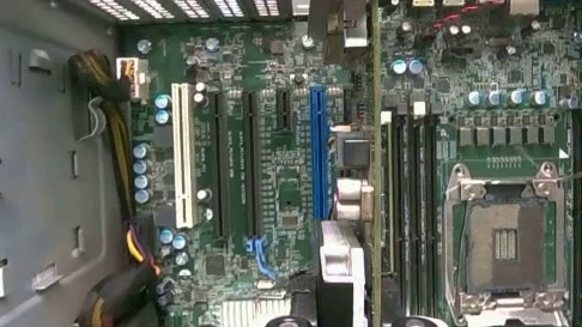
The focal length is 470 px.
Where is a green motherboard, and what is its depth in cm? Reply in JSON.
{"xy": [255, 189], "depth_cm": 28.6}
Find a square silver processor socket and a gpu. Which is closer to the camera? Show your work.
Square silver processor socket: pixel (505, 243), depth ≈ 29.5 cm
Gpu: pixel (339, 303), depth ≈ 12.2 cm
Compare the depths: 12.2 < 29.5
Closer to the camera: gpu
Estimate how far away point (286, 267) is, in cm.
29.5
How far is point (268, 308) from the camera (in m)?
0.292
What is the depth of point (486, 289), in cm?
29.5
